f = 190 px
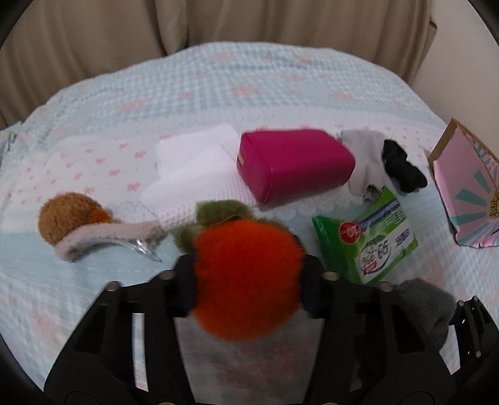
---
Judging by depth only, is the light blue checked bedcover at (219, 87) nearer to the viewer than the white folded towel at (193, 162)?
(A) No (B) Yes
A
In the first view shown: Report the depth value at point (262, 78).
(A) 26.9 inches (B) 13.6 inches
B
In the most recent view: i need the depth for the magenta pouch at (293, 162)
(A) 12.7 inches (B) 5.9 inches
B
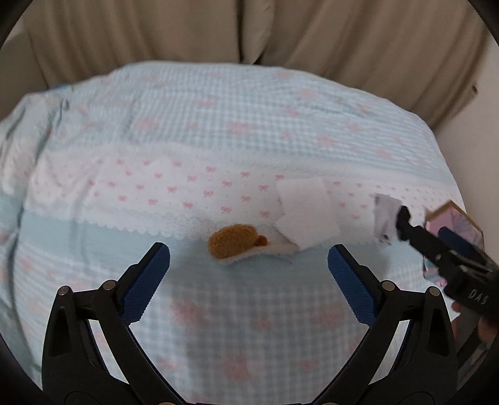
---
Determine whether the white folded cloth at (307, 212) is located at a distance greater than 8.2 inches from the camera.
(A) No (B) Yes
B
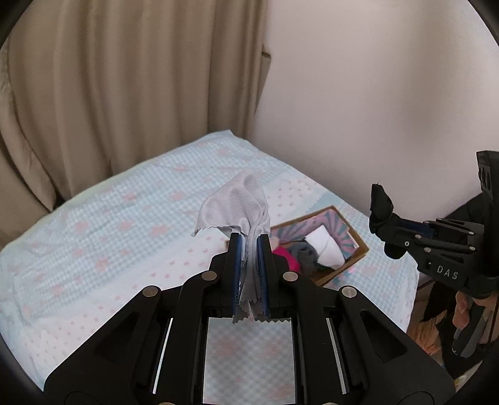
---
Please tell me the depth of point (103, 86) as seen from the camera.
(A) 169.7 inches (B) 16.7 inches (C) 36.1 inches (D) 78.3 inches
B
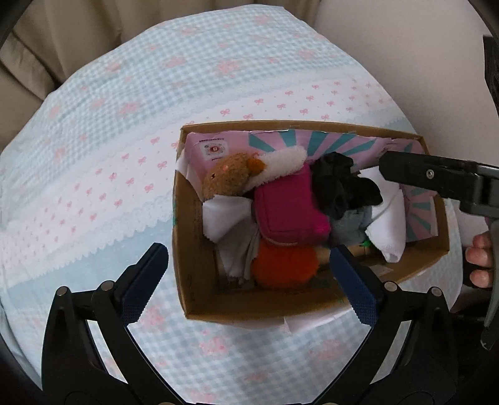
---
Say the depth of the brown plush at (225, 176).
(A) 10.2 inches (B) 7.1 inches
B
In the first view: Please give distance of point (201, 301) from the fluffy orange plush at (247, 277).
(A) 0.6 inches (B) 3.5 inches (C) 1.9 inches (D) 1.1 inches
D
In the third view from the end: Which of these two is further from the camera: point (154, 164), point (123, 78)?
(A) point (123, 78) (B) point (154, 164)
A
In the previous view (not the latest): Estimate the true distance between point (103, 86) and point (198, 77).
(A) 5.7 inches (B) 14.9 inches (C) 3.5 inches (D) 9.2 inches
B
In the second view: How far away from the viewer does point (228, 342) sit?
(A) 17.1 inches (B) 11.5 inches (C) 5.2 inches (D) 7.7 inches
D
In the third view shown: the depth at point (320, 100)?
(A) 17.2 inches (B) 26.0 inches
B
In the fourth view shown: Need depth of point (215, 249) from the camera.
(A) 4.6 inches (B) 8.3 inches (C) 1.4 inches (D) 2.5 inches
B
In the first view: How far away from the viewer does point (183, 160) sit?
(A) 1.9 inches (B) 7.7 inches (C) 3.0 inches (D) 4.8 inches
B
